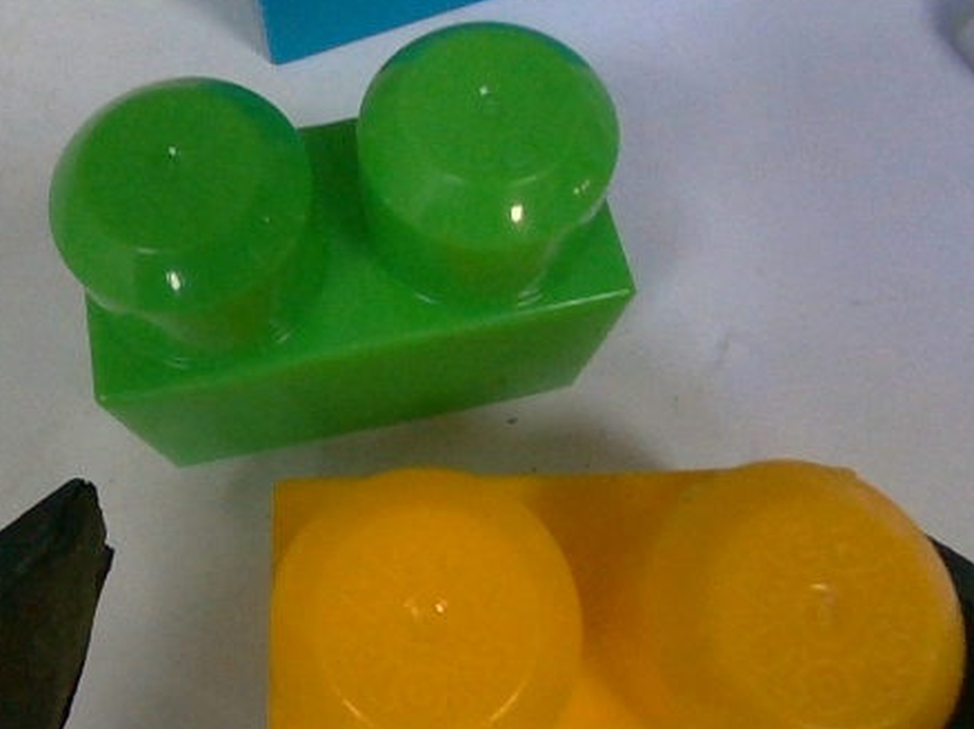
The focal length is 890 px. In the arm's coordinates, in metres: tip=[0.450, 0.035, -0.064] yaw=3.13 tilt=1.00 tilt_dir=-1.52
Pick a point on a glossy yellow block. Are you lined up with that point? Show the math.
Glossy yellow block: pixel (610, 632)
Going straight down, the gripper lands at: (450, 539)
Gap right in the image: about 0.015 m
Gap up in the image: about -0.013 m
Image right, in the arm's axes = (cos(yaw), sin(yaw)) = (cos(3.13), sin(3.13)) = (-1.000, 0.012)
Image up, in the arm's axes = (-sin(yaw), cos(yaw)) = (-0.012, -1.000)
Move = gap right * image right + gap up * image up = 0.015 * (-1.000, 0.012) + (-0.013) * (-0.012, -1.000) = (-0.015, 0.013) m
Target = tip + move = (0.450, 0.035) + (-0.015, 0.013) = (0.435, 0.048) m
Length of the move = sqrt((-0.015)^2 + 0.013^2) = 0.01985 m
Lined up (within 0.02 m)? 0.01985 < 0.02, so yes
